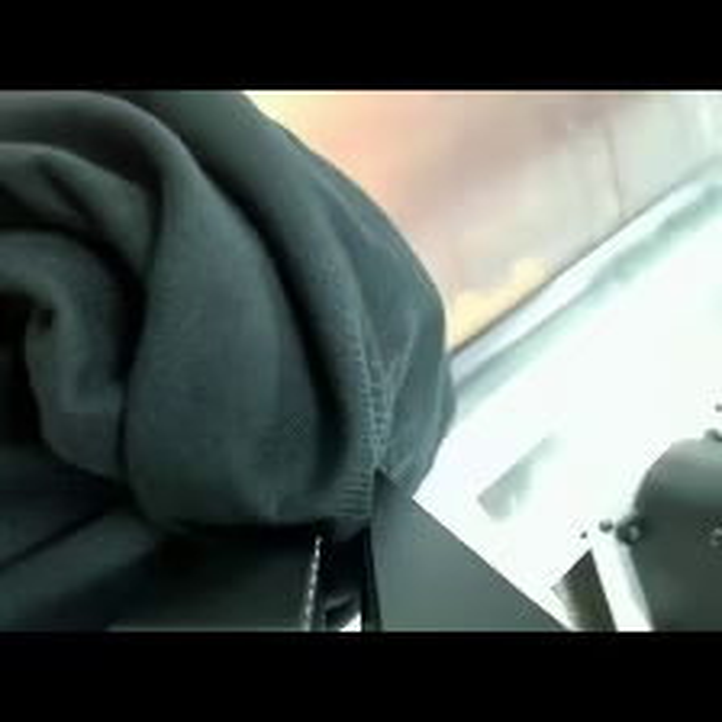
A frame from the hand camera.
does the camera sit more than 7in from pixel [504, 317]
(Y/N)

Y

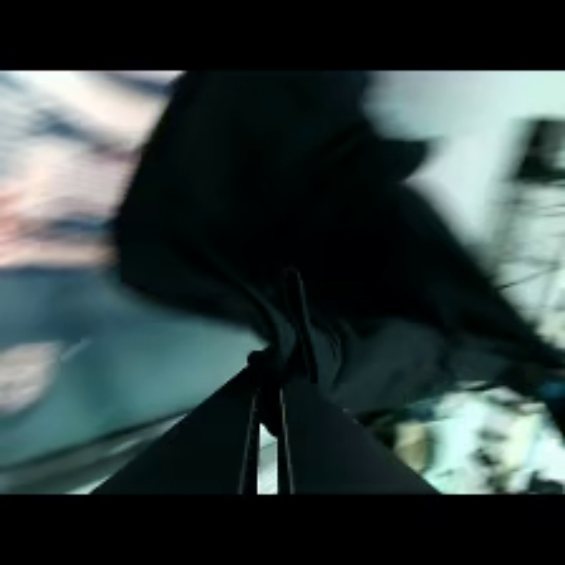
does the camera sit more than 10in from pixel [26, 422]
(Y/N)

Y

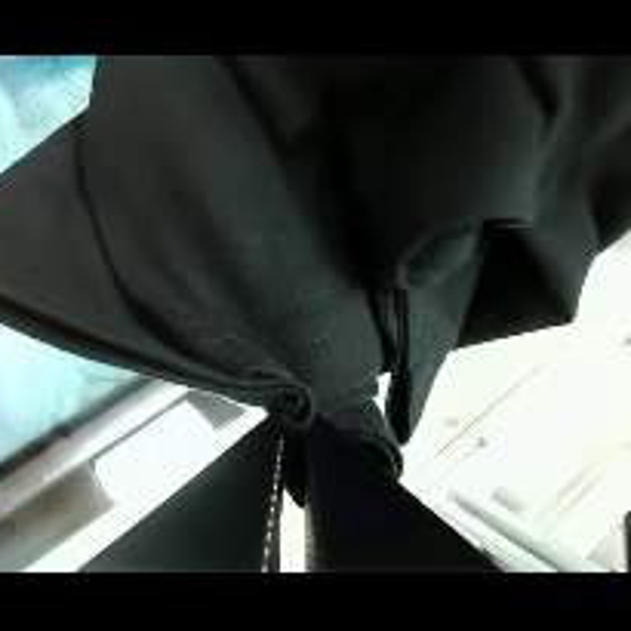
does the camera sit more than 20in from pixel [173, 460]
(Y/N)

N

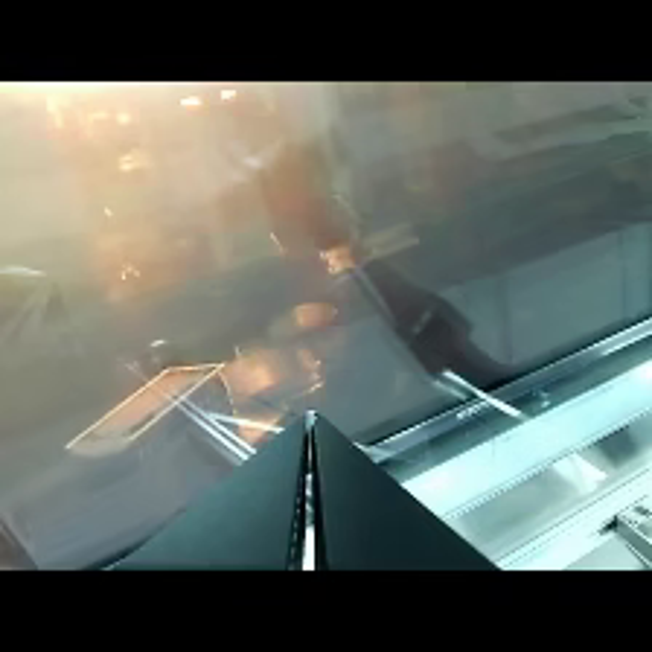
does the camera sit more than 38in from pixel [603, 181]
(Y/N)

N

